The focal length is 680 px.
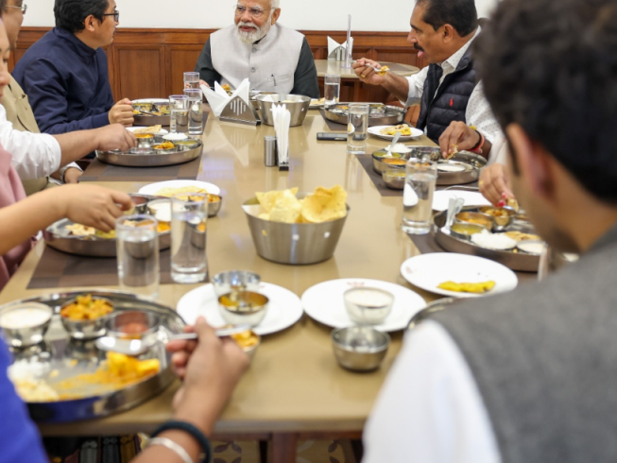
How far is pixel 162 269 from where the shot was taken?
1470 mm

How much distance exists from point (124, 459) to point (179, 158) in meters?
1.16

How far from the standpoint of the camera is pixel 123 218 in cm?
135

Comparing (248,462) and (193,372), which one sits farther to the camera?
(248,462)

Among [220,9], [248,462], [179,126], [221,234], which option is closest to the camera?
[221,234]

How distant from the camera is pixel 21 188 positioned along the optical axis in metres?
1.97

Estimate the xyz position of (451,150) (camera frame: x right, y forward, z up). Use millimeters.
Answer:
(504, 2491, 288)

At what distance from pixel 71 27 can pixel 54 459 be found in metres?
2.51

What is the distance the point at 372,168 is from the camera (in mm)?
2428

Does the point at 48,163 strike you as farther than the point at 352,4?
No

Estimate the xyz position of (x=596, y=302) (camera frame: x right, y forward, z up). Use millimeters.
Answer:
(235, 585, -58)

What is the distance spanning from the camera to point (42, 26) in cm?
535

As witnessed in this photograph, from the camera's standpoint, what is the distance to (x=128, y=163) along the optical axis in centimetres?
237

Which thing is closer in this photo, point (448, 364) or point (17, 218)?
point (448, 364)

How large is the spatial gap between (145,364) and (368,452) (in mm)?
500

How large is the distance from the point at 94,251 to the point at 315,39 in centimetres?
456

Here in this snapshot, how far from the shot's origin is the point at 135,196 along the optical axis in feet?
5.80

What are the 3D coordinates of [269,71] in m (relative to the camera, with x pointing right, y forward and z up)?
(-0.24, 4.10, 0.96)

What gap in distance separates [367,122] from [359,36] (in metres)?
3.34

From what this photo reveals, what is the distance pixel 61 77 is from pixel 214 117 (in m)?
0.76

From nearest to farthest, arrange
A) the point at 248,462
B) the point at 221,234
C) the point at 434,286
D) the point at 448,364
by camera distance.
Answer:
the point at 448,364
the point at 434,286
the point at 221,234
the point at 248,462

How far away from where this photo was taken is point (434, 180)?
171cm

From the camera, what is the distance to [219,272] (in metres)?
1.39
